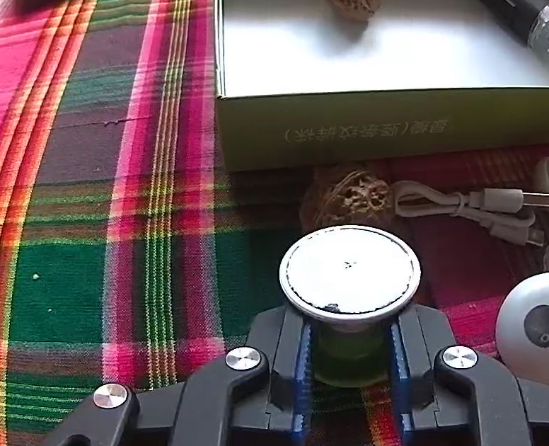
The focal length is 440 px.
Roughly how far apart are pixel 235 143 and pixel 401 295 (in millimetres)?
76

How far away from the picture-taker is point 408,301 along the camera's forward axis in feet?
0.316

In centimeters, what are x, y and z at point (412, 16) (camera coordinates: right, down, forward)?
(7.5, -11.5, 21.5)

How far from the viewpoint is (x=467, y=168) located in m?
0.160

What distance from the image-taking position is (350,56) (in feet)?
0.638

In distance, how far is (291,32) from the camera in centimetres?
20.3

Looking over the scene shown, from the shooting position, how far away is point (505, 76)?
0.628 ft

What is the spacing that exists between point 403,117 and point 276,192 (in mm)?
52

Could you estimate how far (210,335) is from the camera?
0.129 meters

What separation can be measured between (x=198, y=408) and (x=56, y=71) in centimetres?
18.9

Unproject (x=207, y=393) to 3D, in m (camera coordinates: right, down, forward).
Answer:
(-0.013, 0.032, 0.076)

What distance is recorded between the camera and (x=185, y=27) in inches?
8.27

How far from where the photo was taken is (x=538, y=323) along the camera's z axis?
109 mm

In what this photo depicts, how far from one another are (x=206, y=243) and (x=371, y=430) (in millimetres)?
79

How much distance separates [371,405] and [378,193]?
63mm

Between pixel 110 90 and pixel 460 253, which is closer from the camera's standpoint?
pixel 460 253

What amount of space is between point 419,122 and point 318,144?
0.036 meters

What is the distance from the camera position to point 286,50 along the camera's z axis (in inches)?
7.70

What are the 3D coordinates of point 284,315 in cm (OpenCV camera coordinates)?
(0.2, 2.2, 10.1)

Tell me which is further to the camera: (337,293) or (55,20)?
(55,20)

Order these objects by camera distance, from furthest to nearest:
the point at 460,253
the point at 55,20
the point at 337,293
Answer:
1. the point at 55,20
2. the point at 460,253
3. the point at 337,293

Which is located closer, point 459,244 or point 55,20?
point 459,244

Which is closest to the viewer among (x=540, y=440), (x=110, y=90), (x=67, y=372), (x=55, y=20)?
(x=540, y=440)
